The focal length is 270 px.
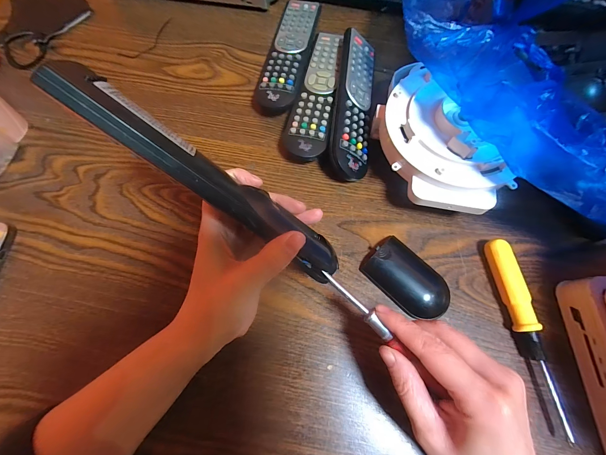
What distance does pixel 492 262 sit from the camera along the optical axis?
25.8 centimetres

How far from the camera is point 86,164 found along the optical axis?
1.008 feet

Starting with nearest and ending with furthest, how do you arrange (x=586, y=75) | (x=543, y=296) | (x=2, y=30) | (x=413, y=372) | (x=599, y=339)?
1. (x=413, y=372)
2. (x=599, y=339)
3. (x=543, y=296)
4. (x=586, y=75)
5. (x=2, y=30)

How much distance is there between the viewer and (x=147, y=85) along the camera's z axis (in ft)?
1.160

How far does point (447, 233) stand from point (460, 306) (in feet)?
0.234

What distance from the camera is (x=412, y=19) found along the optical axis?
25.9 cm

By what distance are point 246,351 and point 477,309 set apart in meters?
0.214

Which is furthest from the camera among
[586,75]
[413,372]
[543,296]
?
[586,75]

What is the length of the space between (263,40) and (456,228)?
34.9 centimetres

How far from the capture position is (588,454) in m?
0.213

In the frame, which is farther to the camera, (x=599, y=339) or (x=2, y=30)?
(x=2, y=30)

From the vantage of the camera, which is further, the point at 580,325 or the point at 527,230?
the point at 527,230

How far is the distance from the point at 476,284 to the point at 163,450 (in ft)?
1.005

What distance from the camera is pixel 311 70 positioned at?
329 mm

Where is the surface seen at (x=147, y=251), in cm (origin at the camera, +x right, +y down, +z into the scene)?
(-15.7, 2.4, 27.7)

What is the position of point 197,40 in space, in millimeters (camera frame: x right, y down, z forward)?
(-145, -257, 377)

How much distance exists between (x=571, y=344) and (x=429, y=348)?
0.182m

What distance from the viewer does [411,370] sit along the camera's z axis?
0.173 meters

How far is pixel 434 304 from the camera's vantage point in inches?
9.93

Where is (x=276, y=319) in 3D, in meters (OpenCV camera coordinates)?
(-0.024, 0.084, 0.250)

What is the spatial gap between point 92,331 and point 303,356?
19.3 centimetres

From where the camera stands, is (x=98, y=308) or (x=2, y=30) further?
(x=2, y=30)

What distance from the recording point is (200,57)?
364 mm
